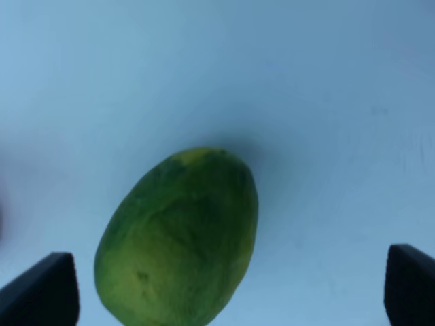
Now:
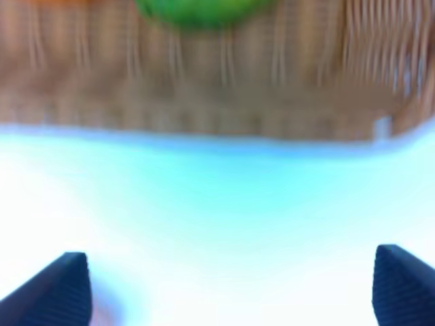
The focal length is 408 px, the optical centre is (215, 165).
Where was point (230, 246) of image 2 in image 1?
out of view
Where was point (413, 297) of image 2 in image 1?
on the gripper
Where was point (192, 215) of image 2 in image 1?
out of view
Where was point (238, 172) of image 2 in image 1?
out of view
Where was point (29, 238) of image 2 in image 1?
out of view
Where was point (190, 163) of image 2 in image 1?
out of view
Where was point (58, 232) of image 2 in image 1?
out of view
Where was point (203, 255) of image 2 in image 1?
out of view
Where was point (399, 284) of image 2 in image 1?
on the gripper
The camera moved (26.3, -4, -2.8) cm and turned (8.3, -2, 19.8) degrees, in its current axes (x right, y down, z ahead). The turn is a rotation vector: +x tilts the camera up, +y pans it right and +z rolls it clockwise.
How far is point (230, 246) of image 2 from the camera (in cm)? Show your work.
Same point in image 1: out of view, so can't triangulate
Estimated depth ≈ 23.3 cm
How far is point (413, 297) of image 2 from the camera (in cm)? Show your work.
Same point in image 1: it moves with the camera, so can't triangulate
Estimated depth ≈ 9.9 cm
